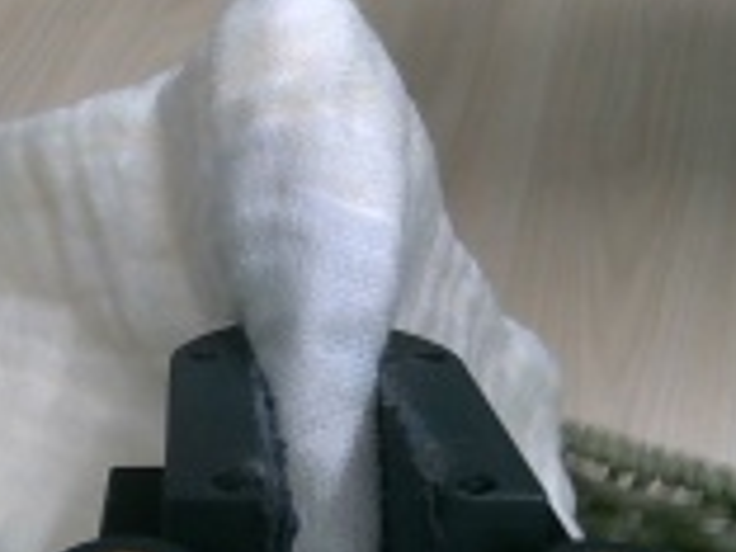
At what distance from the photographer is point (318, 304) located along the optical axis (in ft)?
0.341

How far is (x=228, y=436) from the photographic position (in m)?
0.084

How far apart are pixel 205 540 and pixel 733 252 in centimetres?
33.4

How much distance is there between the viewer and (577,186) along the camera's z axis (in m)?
0.386

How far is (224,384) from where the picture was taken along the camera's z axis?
9.4 centimetres

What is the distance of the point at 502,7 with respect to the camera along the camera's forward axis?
0.440m

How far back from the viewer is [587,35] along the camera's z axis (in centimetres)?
43.5

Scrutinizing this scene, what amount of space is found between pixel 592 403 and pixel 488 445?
0.256 m

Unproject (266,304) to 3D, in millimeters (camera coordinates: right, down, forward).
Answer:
(-11, 3, 105)

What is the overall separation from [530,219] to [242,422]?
29.6cm

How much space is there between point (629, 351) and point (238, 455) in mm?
282

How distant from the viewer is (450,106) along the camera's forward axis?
0.401m

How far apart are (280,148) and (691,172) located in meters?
0.311

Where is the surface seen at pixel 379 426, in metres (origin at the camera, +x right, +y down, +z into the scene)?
(0.001, 0.014, 0.097)

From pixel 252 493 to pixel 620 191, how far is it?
329mm

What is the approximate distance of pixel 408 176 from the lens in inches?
4.73

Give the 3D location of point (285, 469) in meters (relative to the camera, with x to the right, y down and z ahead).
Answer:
(-0.008, 0.018, 0.094)

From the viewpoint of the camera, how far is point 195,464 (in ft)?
0.260
